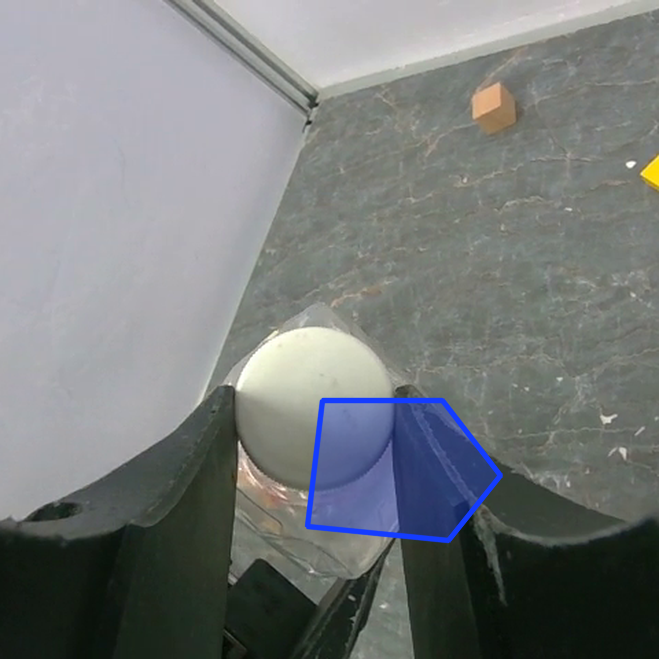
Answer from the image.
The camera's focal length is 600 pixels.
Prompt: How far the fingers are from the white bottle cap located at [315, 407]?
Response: Measured from the fingertips, the white bottle cap located at [315, 407] is 0.5 in away.

